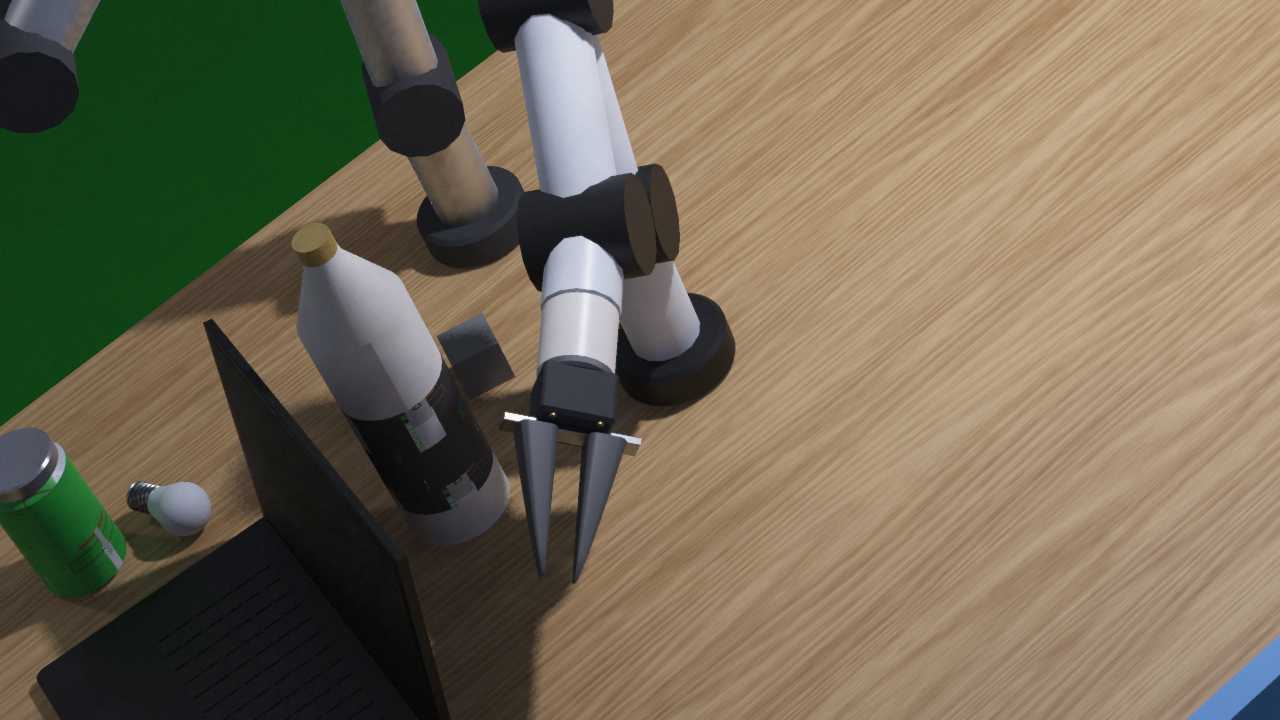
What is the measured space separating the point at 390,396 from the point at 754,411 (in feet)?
0.997

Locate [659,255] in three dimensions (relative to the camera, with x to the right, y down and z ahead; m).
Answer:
(0.015, -0.080, 2.165)

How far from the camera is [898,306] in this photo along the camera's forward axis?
7.452 feet

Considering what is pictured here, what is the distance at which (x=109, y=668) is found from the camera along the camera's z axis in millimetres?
2256

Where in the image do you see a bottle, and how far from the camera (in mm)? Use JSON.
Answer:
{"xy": [397, 392], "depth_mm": 2124}

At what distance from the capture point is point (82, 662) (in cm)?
227.0

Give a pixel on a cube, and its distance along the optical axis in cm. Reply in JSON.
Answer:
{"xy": [476, 356], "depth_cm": 232.7}

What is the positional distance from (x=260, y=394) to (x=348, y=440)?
261mm

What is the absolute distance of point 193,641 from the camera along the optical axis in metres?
2.246

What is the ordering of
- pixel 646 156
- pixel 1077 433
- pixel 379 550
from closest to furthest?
pixel 379 550, pixel 1077 433, pixel 646 156

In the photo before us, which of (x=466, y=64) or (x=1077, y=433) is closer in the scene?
(x=1077, y=433)

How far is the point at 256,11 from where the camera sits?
425.0 centimetres

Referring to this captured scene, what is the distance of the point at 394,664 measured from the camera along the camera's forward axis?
210.7cm

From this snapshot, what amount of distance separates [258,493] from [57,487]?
161mm

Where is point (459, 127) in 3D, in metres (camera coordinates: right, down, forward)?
(-0.152, -0.196, 2.365)

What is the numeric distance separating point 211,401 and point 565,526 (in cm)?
40.3

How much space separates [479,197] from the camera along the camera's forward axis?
8.005 feet

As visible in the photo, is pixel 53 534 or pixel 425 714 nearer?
pixel 425 714

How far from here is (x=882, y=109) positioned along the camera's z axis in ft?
7.999
